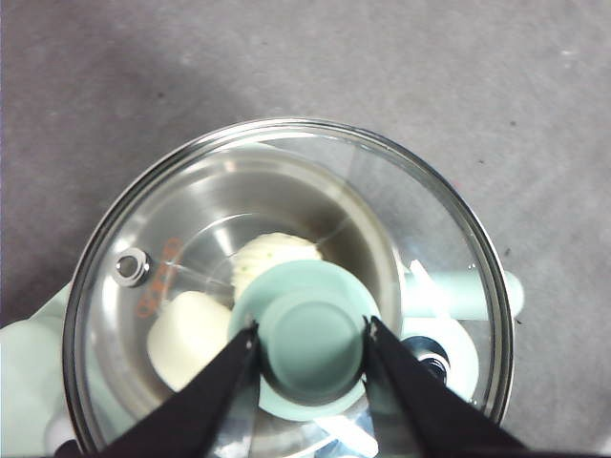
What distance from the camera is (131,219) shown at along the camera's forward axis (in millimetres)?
157

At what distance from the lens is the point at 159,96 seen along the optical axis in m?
0.374

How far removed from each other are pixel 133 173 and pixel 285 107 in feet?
0.467

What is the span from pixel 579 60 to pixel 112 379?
1.637 ft

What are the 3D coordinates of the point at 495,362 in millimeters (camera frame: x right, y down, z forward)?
(67, 49, 160)

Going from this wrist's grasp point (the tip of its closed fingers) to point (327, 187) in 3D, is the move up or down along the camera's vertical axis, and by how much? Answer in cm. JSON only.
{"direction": "up", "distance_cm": 4.7}

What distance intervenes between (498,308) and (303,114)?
0.275 metres

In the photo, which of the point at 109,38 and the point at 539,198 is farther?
the point at 539,198

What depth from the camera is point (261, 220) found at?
7.37 inches

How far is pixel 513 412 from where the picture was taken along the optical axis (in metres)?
0.372

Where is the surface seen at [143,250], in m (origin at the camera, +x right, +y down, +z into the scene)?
(-0.062, 0.008, 0.161)

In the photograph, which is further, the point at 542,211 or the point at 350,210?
the point at 542,211

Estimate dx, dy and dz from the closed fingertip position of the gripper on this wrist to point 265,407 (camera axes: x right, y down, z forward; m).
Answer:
(-0.015, 0.022, 0.003)

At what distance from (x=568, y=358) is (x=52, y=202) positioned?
457mm

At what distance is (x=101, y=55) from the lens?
0.372 m

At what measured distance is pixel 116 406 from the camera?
0.155 m

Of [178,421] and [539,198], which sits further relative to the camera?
[539,198]

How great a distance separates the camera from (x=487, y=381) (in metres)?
0.160

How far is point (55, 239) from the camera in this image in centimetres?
34.3

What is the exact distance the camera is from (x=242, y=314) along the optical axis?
130 mm

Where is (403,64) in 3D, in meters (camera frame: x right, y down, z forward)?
(0.086, -0.157, 0.412)

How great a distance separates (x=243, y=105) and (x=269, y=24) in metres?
0.083

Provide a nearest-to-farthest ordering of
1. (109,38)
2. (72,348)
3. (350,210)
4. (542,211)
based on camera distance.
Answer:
1. (72,348)
2. (350,210)
3. (109,38)
4. (542,211)

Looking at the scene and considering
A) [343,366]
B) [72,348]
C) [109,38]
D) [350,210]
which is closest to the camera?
[343,366]

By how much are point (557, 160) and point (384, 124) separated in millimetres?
173

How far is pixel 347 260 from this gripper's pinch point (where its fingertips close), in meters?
0.072

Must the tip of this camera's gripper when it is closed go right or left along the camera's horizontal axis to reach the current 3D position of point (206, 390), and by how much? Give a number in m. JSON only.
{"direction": "left", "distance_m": 0.022}
